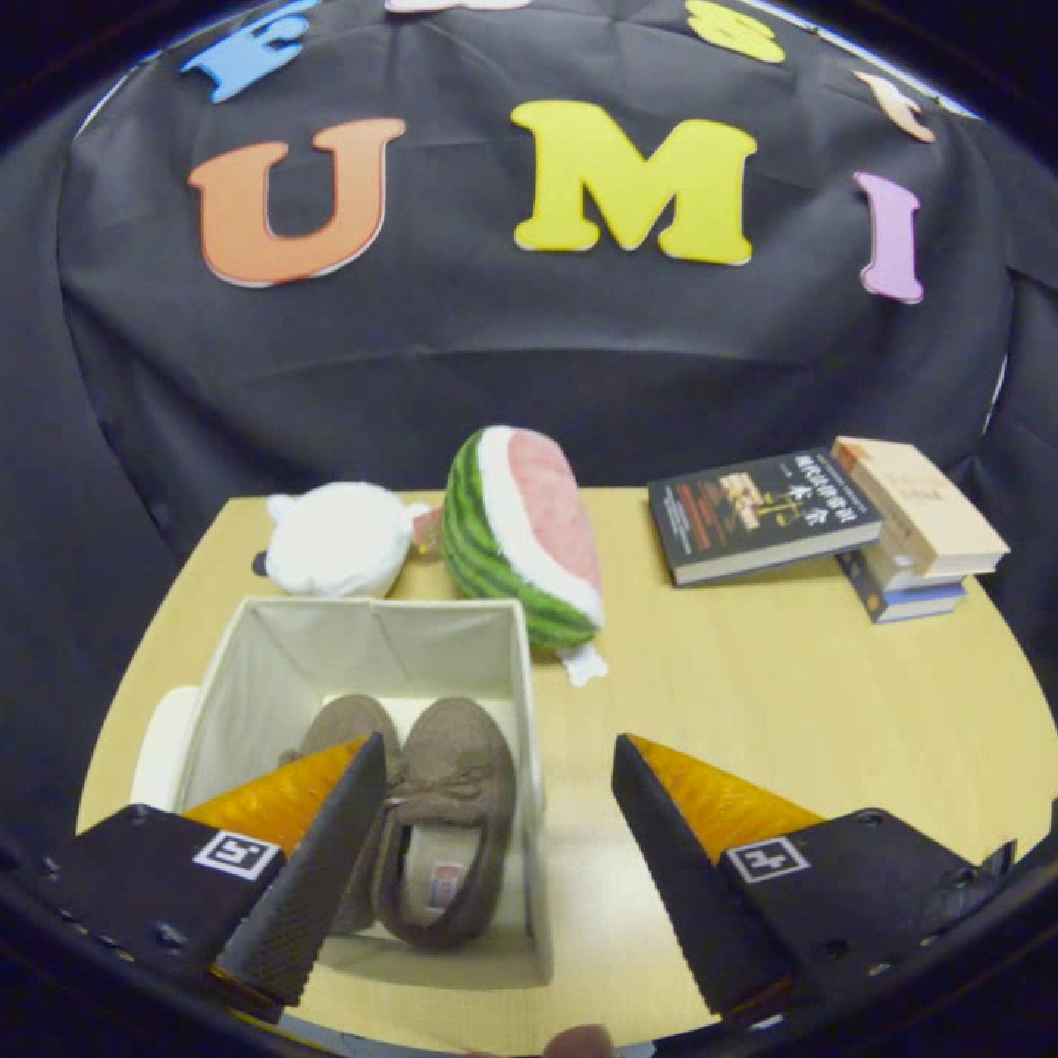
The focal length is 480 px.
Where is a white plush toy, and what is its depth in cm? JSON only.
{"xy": [341, 526], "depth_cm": 43.3}
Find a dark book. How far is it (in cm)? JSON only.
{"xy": [753, 516], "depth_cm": 50.1}
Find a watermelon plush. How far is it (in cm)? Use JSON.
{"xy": [517, 534], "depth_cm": 39.5}
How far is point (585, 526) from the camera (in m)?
0.448
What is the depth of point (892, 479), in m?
0.480
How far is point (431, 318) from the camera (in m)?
0.597
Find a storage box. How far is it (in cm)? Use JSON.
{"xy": [309, 651], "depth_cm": 31.2}
